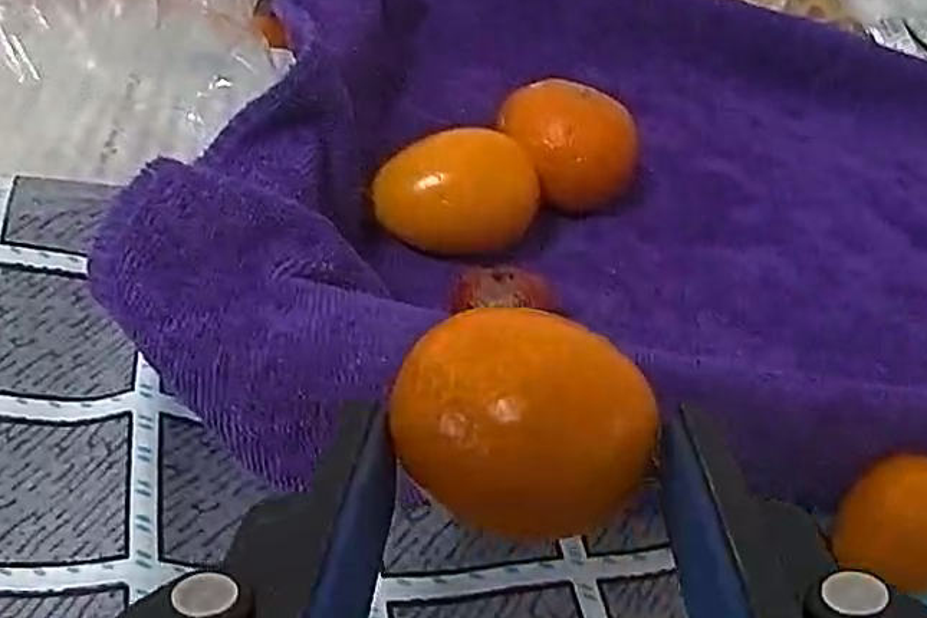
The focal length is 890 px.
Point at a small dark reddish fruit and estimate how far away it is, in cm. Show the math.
Pixel: (480, 283)
Opposite edges: (453, 288), (551, 288)
Size in pixels = 551 - 453 = 98 px
Physical size: about 2.2 cm
Distance = focal length * physical size / size in pixels = 890 * 2.2 / 98 = 20.0 cm
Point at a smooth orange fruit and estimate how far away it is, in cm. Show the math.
Pixel: (520, 420)
Opposite edges: (403, 365), (638, 482)
Size in pixels = sqrt((638 - 403)^2 + (482 - 365)^2) = 263 px
Physical size: about 3.4 cm
Distance = focal length * physical size / size in pixels = 890 * 3.4 / 263 = 11.5 cm
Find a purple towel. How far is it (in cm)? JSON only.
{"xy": [799, 257], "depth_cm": 26.7}
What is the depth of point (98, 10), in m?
0.245
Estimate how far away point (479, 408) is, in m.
0.107
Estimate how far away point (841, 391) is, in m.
0.176
